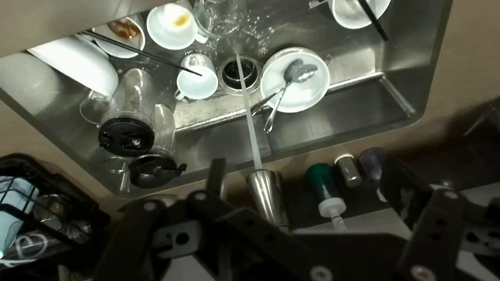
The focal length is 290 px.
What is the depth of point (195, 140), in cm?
75.6
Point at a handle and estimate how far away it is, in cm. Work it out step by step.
Location: (268, 127)
Edge pixels: (266, 132), (286, 84)
Apparent span = √((286 - 266)² + (132 - 84)²) = 52 px
Physical span ≈ 12.2 cm
Depth = focal length × physical span / apparent span = 290 × 12.2 / 52 = 68.0 cm
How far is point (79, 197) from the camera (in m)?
0.66
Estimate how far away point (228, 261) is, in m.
0.10
